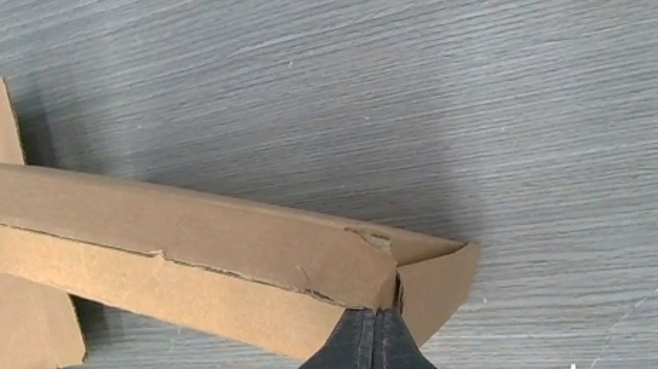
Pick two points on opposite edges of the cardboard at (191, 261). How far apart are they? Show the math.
True size ≈ 4.3 cm
Endpoints: (181, 323), (204, 194)
Size in the image = √((204 − 181)² + (323 − 194)²) = 131 px
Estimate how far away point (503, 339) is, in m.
0.28
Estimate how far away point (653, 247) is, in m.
0.25
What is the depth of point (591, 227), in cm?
26.0
